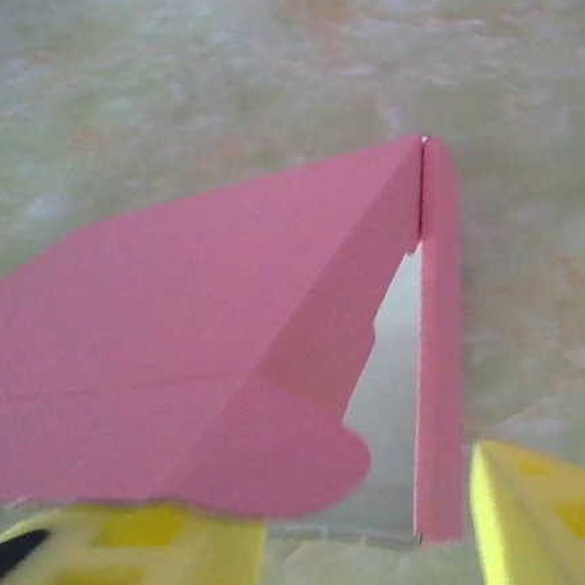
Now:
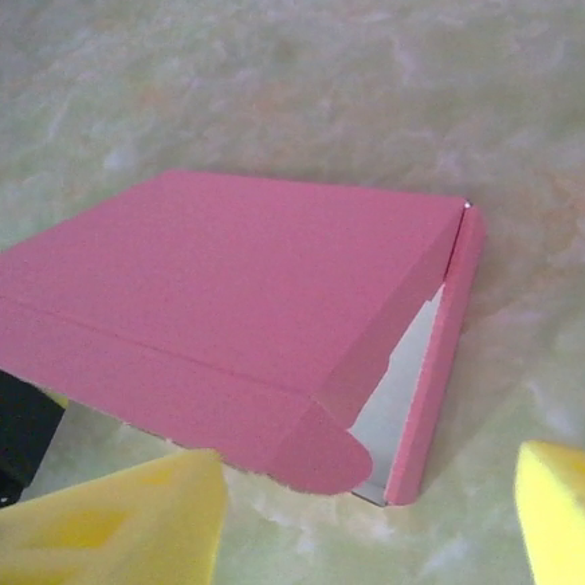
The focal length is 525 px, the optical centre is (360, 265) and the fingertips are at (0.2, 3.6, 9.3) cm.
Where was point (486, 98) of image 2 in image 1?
[484, 166]
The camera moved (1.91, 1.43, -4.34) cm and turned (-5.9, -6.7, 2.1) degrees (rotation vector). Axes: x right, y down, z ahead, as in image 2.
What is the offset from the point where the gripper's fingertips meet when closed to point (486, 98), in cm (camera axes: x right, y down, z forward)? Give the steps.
In image 1: (484, 166)
Lens distortion: small
Corrected for the turn = (484, 166) rotated by (5.9, 6.7, -2.1) degrees = (550, 98)
Shift in x = 550 - 486 = 64 px
Pixels from centre = 550 - 360 = 190 px
Depth = (focal length * move right - pixels from centre * move ahead) / shift = (525 * 1.91 - 190 * (-4.34)) / 64 = (1002.75 - (-824.6)) / 64 = 1827.35 / 64 = 28.6 cm
Right of the camera = (x - centre x) * depth / focal length = (486 - 360) * 28.6 / 525 = 6.9 cm
Down from the camera = (y - centre y) * depth / focal length = (98 - 265) * 28.6 / 525 = -9.1 cm
Offset = (right, down, depth) - fingertips = (6.9, -9.1, 28.6) - (0.2, 3.6, 9.3) = (6.7, -12.7, 19.3) cm
Between the fingers? no
